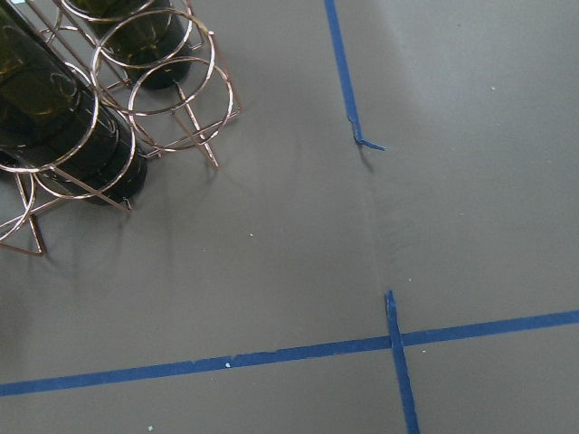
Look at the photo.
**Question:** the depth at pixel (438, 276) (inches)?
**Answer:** Approximately 13.8 inches

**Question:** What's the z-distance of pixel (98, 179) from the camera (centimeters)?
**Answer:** Approximately 33.4 centimeters

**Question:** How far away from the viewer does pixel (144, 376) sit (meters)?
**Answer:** Approximately 0.347 meters

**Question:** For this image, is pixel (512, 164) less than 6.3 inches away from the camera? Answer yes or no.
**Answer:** No

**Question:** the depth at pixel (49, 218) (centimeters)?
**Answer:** Approximately 38.7 centimeters

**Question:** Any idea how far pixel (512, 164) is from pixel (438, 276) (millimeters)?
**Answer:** Approximately 122 millimeters

